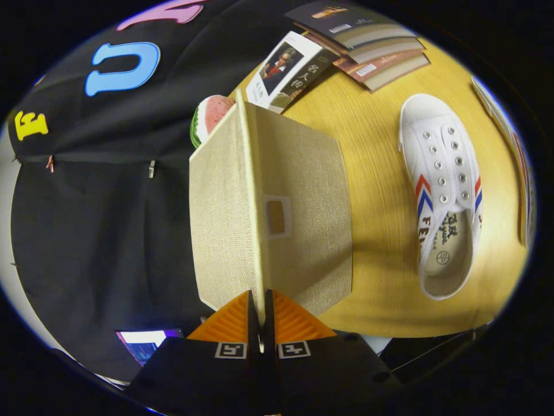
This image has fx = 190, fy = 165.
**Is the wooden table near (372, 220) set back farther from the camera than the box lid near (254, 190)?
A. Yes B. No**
A

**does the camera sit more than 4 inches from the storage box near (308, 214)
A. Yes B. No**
A

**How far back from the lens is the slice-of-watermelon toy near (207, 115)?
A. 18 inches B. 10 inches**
A

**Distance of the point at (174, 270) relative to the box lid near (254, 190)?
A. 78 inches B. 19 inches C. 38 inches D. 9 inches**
C

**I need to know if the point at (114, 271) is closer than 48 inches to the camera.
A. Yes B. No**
A

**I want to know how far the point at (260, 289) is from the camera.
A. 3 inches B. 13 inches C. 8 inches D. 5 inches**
D

